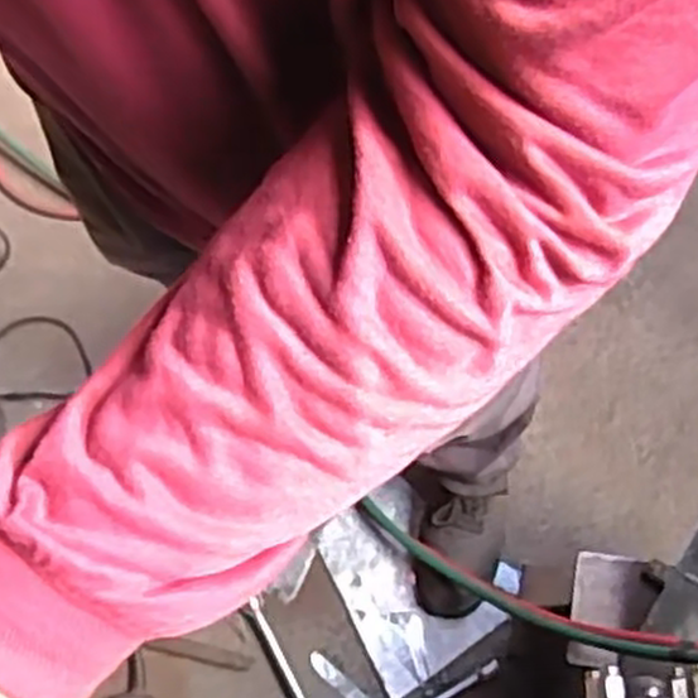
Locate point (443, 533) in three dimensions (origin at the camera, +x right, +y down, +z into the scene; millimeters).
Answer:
(130, 250, 1287)

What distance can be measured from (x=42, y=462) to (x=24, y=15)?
7.32 inches

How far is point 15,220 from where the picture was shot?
4.967 ft

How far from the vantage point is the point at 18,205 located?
1.518 metres

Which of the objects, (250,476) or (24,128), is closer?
(250,476)

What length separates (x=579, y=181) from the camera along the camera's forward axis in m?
0.280

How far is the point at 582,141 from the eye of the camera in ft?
0.888

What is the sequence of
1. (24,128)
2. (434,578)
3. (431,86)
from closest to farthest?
(431,86) → (434,578) → (24,128)

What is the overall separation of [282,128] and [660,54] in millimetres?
196

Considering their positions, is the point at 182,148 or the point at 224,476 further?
the point at 182,148

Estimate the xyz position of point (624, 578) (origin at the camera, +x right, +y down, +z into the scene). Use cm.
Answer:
(31.3, 26.0, 105.7)

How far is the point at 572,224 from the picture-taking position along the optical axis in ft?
0.928

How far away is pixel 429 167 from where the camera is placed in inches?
11.25

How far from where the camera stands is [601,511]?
52.75 inches

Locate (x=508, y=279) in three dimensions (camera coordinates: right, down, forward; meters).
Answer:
(0.049, -0.021, 0.291)

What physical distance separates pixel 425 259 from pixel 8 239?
52.61 inches

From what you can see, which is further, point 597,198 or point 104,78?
point 104,78

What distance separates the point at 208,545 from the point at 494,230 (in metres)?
0.136

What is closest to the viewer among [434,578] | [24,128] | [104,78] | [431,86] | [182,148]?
[431,86]

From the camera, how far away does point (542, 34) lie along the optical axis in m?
0.248

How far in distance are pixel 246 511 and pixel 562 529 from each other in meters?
1.091

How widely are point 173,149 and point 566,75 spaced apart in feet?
0.783

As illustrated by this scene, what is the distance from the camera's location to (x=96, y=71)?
0.404 meters
